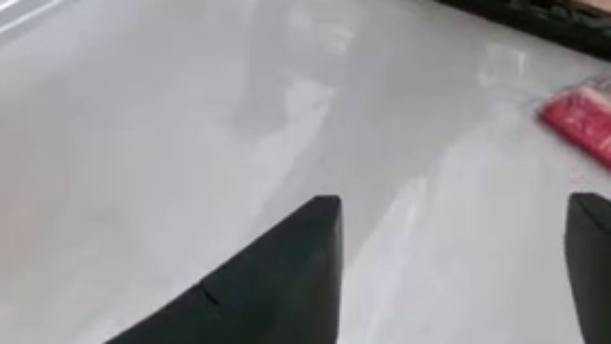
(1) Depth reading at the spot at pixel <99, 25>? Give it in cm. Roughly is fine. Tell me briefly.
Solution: About 43 cm from the camera.
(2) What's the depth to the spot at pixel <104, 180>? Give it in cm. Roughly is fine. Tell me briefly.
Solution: Close to 33 cm.
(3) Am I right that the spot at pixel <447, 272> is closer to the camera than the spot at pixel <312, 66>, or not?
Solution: Yes.
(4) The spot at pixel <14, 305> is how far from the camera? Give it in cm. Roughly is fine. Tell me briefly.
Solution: 27 cm or so.
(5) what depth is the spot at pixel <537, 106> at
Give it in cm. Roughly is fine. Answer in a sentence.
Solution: It's roughly 46 cm from the lens.
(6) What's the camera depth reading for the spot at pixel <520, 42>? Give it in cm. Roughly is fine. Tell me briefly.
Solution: Approximately 54 cm.
